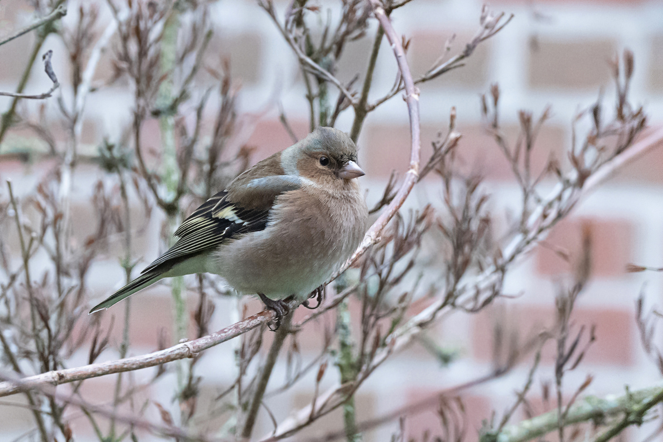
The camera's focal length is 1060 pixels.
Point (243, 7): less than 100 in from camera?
yep
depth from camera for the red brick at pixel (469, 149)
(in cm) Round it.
110 cm
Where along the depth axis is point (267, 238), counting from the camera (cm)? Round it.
87 cm
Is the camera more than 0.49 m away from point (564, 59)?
yep
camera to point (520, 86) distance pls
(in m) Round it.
1.08 m
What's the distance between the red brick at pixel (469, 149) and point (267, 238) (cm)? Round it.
31 cm
